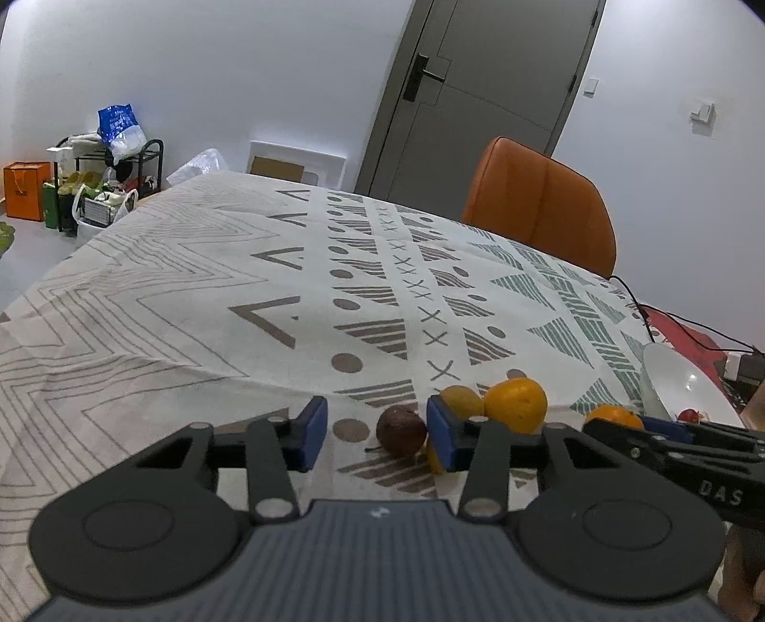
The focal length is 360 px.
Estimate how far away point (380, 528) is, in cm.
5.4
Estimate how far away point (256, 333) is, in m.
0.20
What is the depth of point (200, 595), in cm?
3.5
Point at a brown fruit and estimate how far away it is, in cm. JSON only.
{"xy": [400, 429], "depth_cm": 15.8}
